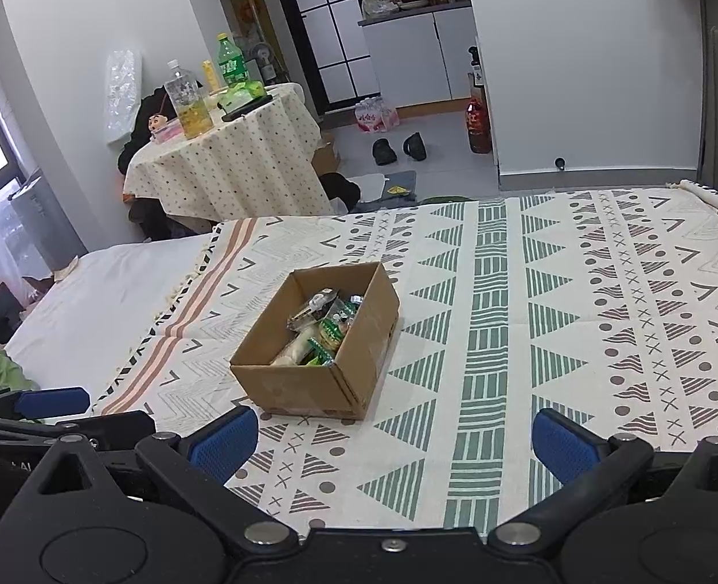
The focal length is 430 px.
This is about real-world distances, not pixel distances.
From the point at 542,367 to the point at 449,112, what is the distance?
2662mm

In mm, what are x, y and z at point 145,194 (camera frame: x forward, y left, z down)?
(1152, 645, -293)

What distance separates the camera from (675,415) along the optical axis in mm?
363

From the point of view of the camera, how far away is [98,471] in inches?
2.62

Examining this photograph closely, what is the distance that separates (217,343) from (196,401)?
5.65 inches

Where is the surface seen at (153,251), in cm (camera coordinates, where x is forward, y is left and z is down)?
(116.7, 61.2, -12.3)

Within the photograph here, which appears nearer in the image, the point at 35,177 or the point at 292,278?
the point at 292,278

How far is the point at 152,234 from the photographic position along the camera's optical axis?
65.64 inches

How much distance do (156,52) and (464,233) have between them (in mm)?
1833

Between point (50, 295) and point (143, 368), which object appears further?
point (50, 295)

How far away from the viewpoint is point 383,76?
108.27 inches

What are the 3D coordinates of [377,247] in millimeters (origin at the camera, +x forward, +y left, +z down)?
(835, -36, -87)

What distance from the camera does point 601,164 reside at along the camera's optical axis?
1.564 m

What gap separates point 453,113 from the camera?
2.684 meters

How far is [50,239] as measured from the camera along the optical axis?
2.035 meters

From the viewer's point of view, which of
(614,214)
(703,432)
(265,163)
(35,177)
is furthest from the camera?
(35,177)

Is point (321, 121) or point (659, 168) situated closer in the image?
point (659, 168)

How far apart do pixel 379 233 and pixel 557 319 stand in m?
0.421

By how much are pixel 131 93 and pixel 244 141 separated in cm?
111.3

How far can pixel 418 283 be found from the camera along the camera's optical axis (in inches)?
27.62

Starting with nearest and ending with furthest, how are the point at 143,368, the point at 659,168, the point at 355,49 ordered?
1. the point at 143,368
2. the point at 659,168
3. the point at 355,49

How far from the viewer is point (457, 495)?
39.7 cm

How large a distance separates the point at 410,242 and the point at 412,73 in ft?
7.776
